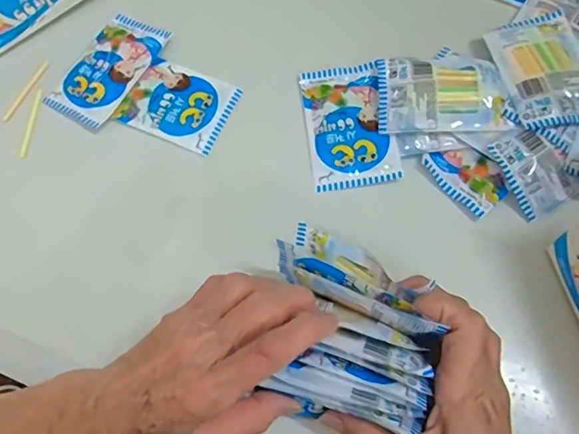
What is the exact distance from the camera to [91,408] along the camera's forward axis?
26.7 centimetres

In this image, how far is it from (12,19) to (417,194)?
35.6cm

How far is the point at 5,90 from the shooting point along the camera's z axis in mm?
434

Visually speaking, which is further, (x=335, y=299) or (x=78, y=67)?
(x=78, y=67)

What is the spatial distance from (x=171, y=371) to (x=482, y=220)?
240 millimetres

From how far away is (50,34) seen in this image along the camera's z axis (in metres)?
0.453

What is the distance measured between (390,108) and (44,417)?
0.996 feet

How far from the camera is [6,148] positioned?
1.360 feet

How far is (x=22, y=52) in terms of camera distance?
0.448 meters

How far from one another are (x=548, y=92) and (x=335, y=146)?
0.520 feet

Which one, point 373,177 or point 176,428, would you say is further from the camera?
point 373,177

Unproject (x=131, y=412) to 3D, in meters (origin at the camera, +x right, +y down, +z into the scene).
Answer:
(-0.079, 0.097, 0.258)

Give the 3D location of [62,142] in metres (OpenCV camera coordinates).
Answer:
(-0.182, -0.059, 0.416)

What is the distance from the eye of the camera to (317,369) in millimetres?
295

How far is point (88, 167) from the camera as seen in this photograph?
41.1 cm

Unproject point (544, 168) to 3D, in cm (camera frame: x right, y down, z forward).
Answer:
(18.2, -3.5, 37.1)

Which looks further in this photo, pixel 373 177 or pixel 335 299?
pixel 373 177

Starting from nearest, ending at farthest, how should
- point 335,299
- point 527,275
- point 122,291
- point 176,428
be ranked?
point 176,428
point 335,299
point 527,275
point 122,291

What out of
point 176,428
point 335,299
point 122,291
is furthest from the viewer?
point 122,291

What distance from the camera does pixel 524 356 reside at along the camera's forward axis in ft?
1.222

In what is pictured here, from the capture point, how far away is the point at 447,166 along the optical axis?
0.391m

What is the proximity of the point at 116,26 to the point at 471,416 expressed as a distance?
0.408 metres

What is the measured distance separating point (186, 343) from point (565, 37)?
36.3 cm
